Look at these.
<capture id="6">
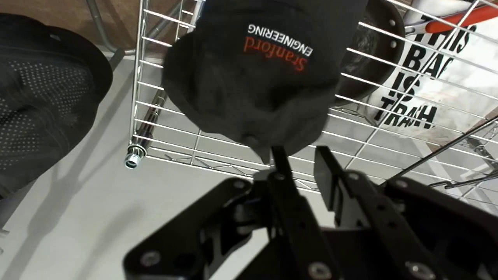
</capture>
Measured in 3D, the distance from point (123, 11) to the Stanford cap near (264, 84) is 119.1 cm.
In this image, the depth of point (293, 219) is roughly 9.2 cm.
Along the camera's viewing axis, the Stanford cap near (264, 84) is 30.5 cm out.
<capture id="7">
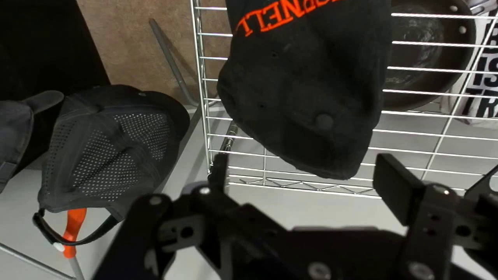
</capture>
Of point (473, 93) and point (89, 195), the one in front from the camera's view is point (89, 195).
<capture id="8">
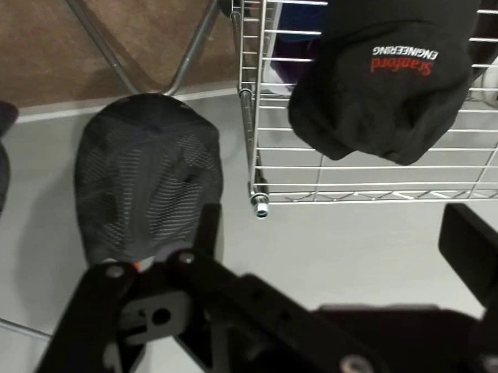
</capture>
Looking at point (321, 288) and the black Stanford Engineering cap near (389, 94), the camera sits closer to the black Stanford Engineering cap near (389, 94).
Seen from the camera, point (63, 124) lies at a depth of 142.5 cm.
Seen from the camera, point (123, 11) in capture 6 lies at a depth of 123.0 cm.
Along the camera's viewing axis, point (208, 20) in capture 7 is 129.9 cm out.
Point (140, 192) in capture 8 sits 37.5 cm from the camera.
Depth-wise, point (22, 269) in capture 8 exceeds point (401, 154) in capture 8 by 51.1 cm.
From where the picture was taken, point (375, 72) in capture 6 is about 65.5 cm away.
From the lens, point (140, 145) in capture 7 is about 36.7 cm away.
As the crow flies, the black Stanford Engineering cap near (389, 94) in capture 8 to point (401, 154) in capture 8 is 6.8 cm.
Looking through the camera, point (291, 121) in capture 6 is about 32.4 cm away.
